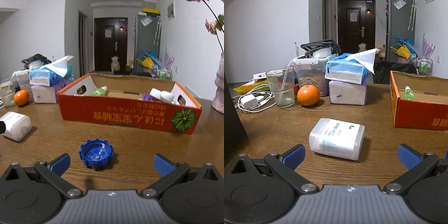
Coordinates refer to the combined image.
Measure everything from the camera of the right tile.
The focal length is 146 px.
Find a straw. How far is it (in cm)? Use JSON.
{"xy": [285, 77], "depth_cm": 37.1}
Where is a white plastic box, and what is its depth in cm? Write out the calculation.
Location: (337, 138)
Opposite edges: (310, 133), (362, 143)
Size in the image = √((362 − 310)² + (143 − 133)²) = 53 px
Real size ≈ 8.6 cm
Depth = focal length × real size / size in the image = 146 × 8.6 / 53 = 23.7 cm
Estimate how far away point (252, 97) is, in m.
0.394
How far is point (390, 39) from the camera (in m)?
2.601
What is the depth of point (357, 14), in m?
3.812
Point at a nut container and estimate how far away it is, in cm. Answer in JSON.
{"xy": [312, 75], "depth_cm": 42.4}
